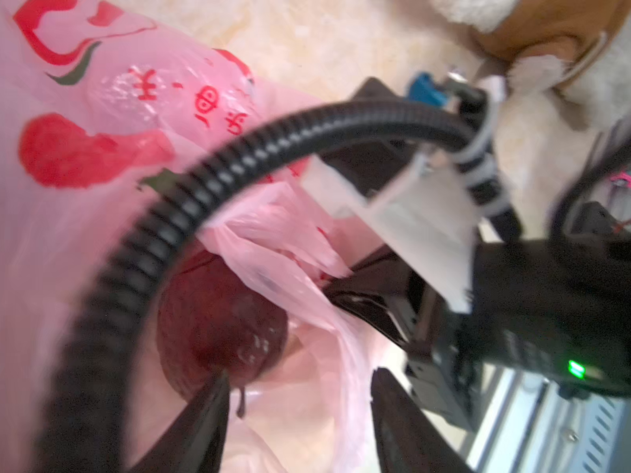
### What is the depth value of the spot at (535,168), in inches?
~12.7 inches.

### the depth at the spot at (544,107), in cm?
~35.0 centimetres.

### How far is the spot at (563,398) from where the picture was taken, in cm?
~25.9 centimetres.

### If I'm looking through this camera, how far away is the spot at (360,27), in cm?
~28.7 centimetres.

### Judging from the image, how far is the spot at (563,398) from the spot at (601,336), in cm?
~22.6 centimetres.

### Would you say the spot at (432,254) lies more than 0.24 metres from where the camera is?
No.

